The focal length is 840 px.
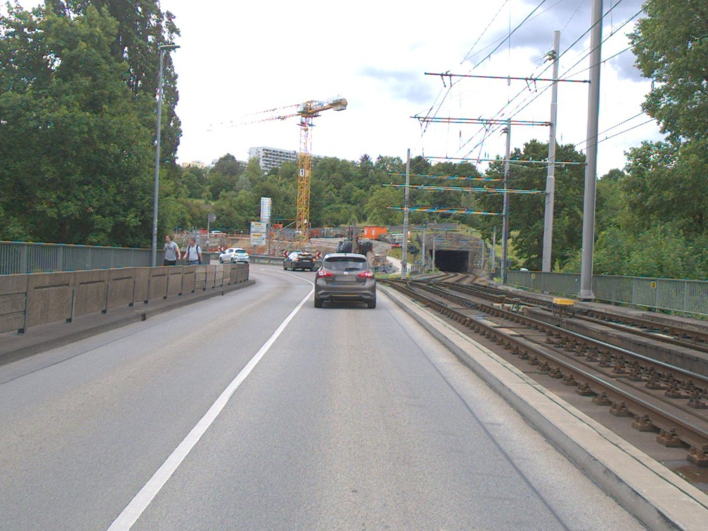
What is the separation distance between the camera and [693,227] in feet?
180

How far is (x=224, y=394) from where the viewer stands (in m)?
8.85

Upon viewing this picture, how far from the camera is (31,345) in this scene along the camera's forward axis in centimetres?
1149

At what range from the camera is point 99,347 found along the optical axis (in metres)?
12.9

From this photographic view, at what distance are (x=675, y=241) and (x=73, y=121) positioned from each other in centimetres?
3439

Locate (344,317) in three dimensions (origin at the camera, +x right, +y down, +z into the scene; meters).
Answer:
(-0.22, 1.18, 19.98)

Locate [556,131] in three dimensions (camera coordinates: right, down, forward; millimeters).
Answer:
(10359, -6518, 42840)

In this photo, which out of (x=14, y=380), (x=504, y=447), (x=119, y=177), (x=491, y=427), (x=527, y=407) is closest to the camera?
(x=504, y=447)

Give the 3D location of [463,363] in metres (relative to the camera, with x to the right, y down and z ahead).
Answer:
(1.54, 1.32, 11.89)

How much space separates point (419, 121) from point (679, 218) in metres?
26.9

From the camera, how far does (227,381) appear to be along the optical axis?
32.0 ft

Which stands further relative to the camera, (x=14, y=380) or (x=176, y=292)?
(x=176, y=292)

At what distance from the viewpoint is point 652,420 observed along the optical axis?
789 cm

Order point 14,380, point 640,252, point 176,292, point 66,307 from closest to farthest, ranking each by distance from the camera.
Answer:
point 14,380 → point 66,307 → point 176,292 → point 640,252

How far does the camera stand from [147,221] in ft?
105

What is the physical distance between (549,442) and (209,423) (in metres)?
2.92

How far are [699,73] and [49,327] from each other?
54.3m

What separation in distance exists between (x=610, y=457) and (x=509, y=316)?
1653cm

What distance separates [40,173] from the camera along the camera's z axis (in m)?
30.3

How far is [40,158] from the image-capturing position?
30.4 m

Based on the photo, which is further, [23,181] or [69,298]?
[23,181]

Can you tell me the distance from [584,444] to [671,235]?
1819 inches
